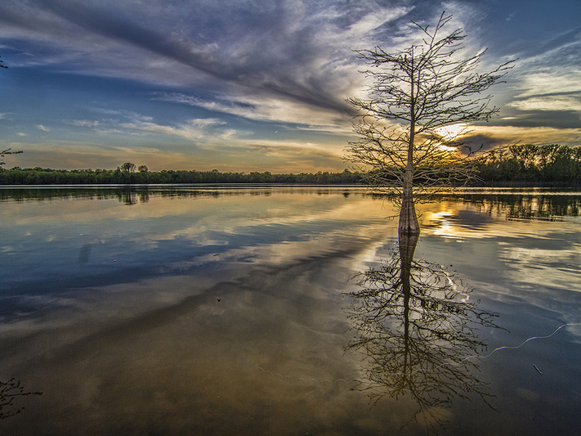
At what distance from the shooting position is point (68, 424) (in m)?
3.20

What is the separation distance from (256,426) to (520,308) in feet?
20.1

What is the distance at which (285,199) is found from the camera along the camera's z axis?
41341mm

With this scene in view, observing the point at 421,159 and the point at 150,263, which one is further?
the point at 421,159

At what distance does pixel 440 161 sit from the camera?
13.7 metres

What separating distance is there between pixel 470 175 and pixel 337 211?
14.5 m

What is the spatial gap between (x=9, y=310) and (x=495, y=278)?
12.2 metres

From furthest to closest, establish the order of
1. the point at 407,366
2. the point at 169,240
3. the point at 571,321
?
the point at 169,240 → the point at 571,321 → the point at 407,366

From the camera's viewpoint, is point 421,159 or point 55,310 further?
point 421,159

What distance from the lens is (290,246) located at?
481 inches

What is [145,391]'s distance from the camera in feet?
12.1

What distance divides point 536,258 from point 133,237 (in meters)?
17.0

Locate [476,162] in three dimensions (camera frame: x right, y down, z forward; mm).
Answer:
(8297, -2469, 12698)

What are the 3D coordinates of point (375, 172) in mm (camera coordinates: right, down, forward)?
(4532, -2436, 15177)

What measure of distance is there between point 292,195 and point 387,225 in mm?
31350

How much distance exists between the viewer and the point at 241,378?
397 cm

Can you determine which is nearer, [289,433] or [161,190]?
[289,433]

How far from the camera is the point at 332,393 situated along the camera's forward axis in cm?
370

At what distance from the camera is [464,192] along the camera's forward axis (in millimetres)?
58496

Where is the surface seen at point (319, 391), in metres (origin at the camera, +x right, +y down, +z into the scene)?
(0.39, 2.28, 3.73)

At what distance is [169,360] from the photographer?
14.4 ft

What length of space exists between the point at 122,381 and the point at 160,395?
705 mm

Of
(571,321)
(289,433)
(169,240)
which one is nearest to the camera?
(289,433)
